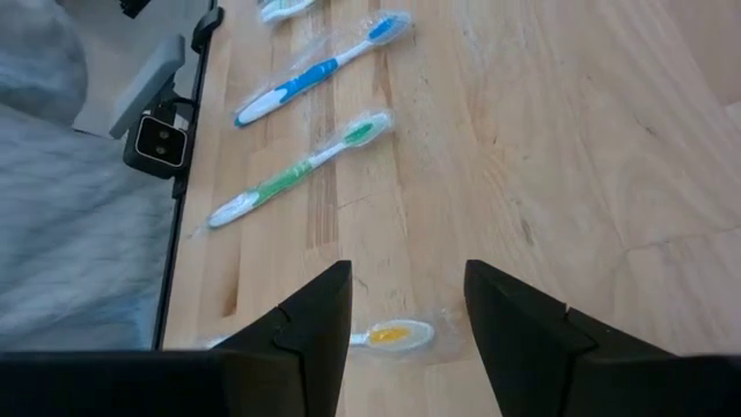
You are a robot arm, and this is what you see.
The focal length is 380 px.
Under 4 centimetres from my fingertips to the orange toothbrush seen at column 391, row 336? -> No
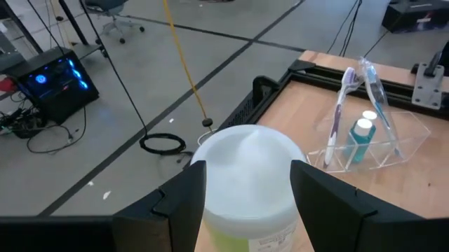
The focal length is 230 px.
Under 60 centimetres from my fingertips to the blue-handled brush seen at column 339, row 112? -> Yes
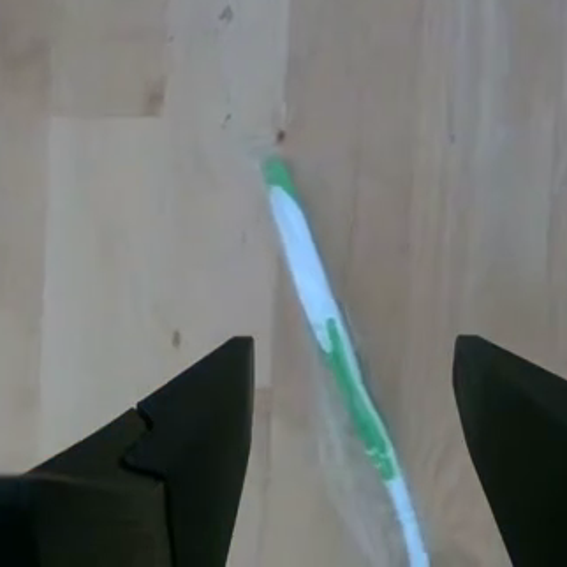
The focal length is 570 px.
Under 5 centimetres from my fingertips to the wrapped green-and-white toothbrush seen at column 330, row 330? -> No
